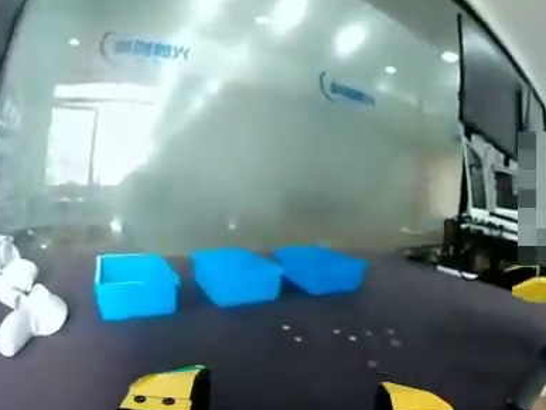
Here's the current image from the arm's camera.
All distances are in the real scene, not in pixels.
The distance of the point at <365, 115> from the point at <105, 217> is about 86.9 centimetres.
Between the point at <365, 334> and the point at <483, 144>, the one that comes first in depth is the point at <365, 334>.
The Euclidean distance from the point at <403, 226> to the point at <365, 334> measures 89.5 centimetres.
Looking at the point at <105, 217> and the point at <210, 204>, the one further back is the point at <210, 204>.
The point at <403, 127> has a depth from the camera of 109.1 centimetres.
